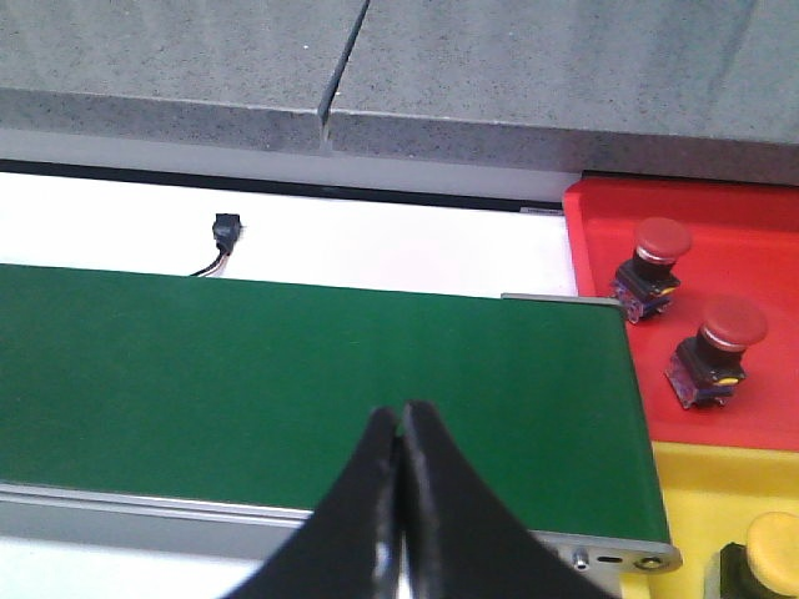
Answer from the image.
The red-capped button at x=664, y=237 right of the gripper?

yes

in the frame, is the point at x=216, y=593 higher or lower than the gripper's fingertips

lower

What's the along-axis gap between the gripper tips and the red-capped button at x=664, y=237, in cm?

30.8 cm

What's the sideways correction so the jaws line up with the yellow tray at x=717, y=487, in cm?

right by 18.8 cm

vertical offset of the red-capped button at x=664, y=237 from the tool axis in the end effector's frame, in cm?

down by 4.6 cm

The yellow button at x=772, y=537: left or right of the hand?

right

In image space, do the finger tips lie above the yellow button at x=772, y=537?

yes

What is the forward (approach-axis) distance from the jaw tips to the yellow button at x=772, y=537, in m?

0.128 m

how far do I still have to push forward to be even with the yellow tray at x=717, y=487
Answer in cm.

20.9 cm

